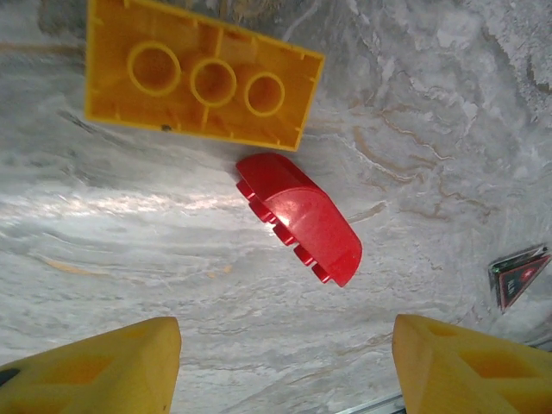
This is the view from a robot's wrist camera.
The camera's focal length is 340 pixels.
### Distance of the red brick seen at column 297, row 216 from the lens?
The camera is 12.1 cm from the red brick seen at column 297, row 216.

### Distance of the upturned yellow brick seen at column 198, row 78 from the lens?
The camera is 9.8 cm from the upturned yellow brick seen at column 198, row 78.

